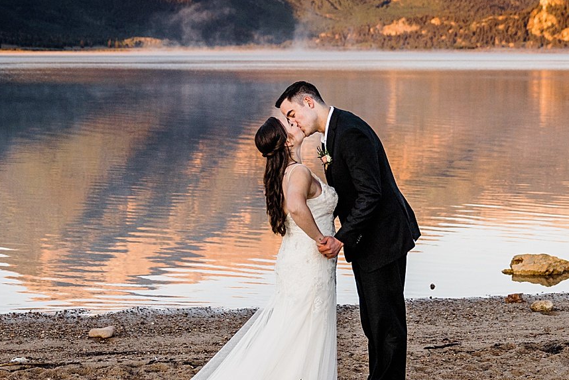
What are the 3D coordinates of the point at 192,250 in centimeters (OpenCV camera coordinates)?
(-173, 113, 1969)

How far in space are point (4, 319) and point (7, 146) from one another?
1134 inches

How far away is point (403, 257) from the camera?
7.99 m

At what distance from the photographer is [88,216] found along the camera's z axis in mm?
24089

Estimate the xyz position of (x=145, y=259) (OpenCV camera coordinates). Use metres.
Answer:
(-2.49, 1.24, 18.79)

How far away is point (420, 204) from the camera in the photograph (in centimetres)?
2598

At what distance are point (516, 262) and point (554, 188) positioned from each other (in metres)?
12.3

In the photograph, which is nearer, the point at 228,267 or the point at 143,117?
the point at 228,267

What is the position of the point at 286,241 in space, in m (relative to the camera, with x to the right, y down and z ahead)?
(0.02, 0.39, 8.06)

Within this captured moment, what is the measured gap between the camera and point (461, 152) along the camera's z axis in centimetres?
3872

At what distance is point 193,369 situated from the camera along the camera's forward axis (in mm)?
10210

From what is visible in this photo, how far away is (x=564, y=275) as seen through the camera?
17291 mm

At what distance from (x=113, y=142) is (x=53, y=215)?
18466 millimetres

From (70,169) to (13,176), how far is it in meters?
2.12

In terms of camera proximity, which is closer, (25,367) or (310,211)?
(310,211)

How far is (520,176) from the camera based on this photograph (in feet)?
105

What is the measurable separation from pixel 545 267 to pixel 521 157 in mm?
20481

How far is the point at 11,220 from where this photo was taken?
2344cm

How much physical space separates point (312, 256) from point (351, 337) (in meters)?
4.24

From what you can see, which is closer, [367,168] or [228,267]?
[367,168]

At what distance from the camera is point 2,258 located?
1904 centimetres

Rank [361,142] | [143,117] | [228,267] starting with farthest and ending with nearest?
1. [143,117]
2. [228,267]
3. [361,142]

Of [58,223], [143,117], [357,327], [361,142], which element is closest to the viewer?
[361,142]
